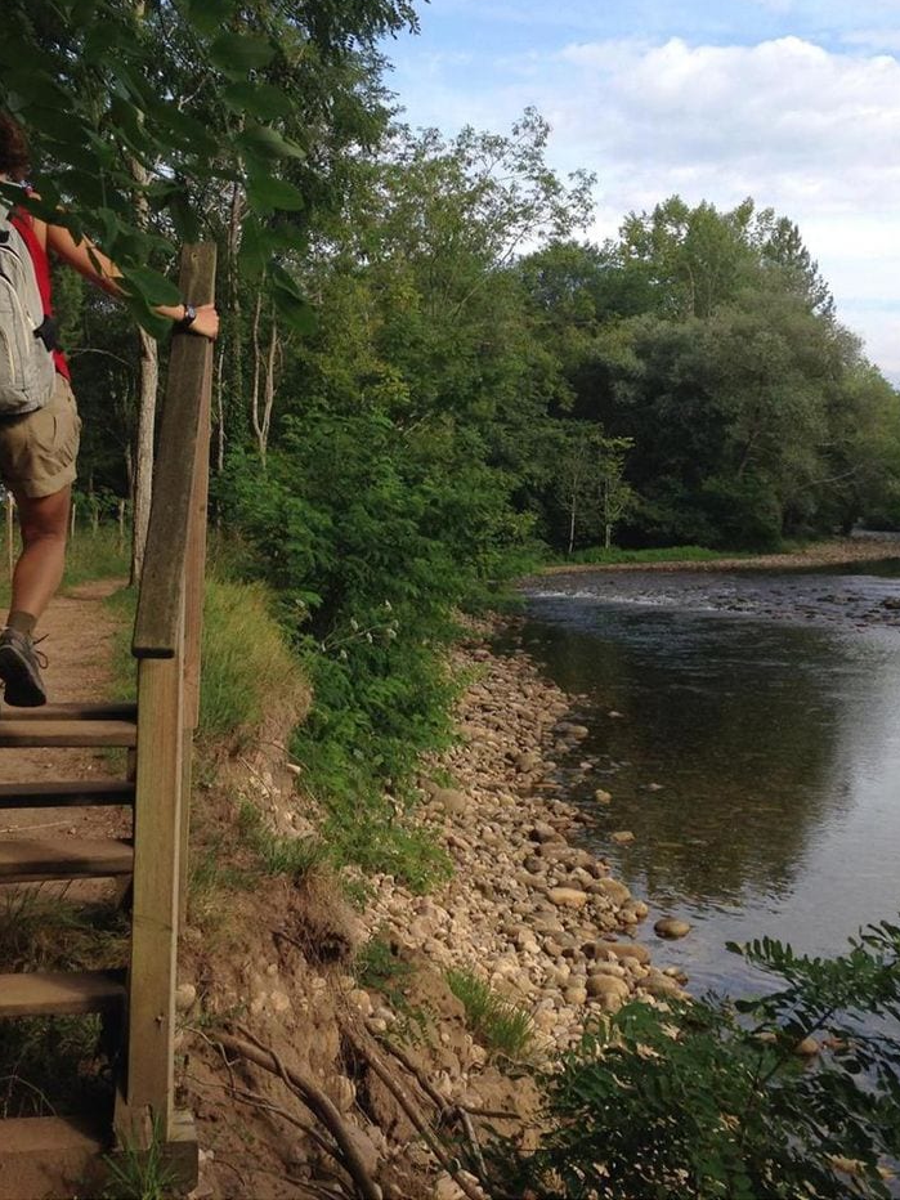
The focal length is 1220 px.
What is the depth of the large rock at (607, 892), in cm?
856.2
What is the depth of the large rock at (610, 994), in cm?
678.1
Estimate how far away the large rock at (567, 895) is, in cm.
829.7
